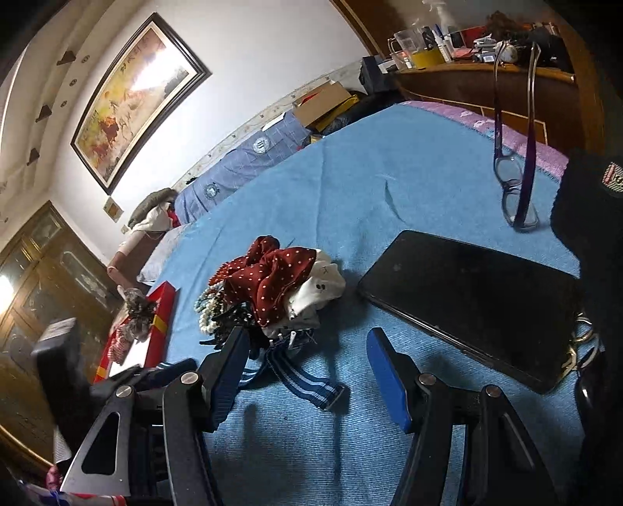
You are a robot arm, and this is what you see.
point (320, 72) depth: 132.2cm.
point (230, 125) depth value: 164.1cm.
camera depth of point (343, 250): 24.6cm.
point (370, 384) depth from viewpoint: 13.8cm.
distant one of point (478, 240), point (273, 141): Point (273, 141).
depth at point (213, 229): 60.0cm.
